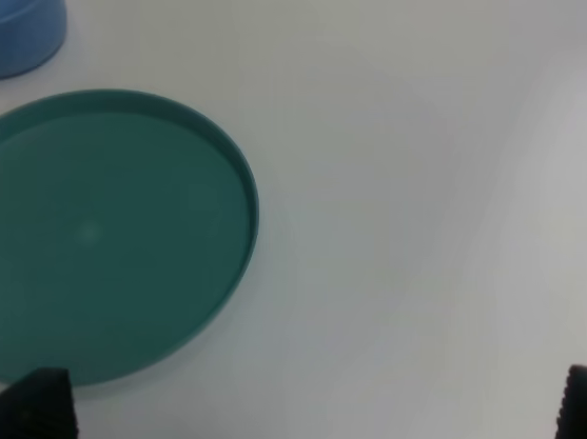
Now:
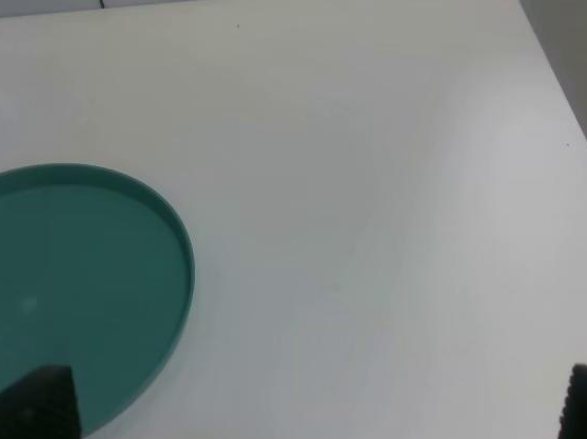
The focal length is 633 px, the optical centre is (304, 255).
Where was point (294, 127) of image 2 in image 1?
[376, 88]
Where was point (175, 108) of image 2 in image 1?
[255, 50]
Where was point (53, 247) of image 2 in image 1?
[117, 177]
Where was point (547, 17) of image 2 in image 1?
out of view
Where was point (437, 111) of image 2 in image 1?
[531, 92]
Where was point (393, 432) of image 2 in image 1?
[439, 423]
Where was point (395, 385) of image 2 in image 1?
[447, 376]
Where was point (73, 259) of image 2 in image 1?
[136, 193]
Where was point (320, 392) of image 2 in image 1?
[369, 369]
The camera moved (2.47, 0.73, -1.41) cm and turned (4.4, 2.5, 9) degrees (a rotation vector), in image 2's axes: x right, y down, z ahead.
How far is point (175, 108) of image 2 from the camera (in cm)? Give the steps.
Same point in image 1: (255, 50)
Lens distortion: small
Corrected for the turn = (255, 50) rotated by (-4.4, -2.5, -9) degrees = (201, 113)
Disparity in x = 201 - 175 = 26 px
Pixels from centre = 201 - 304 = -103 px
Depth = (focal length × move right - pixels from centre × move ahead) / disparity = (633 × 2.47 - (-103) × (-1.41)) / 26 = (1563.51 - 145.23) / 26 = 1418.28 / 26 = 54.5 cm
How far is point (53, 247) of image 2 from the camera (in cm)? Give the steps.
Same point in image 1: (117, 177)
Lens distortion: small
Corrected for the turn = (117, 177) rotated by (-4.4, -2.5, -9) degrees = (81, 258)
Disparity in x = 81 - 53 = 28 px
Pixels from centre = 81 - 304 = -223 px
Depth = (focal length × move right - pixels from centre × move ahead) / disparity = (633 × 2.47 - (-223) × (-1.41)) / 28 = (1563.51 - 314.43) / 28 = 1249.08 / 28 = 44.6 cm
